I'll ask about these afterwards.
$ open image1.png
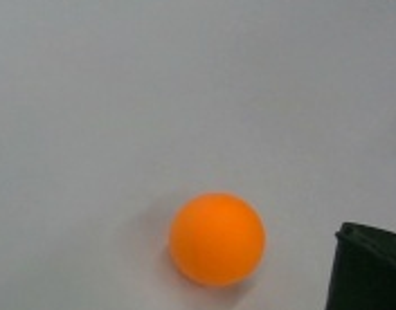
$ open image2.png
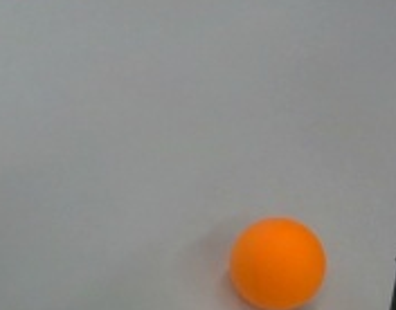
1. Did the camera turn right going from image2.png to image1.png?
yes
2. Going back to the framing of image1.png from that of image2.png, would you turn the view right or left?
right
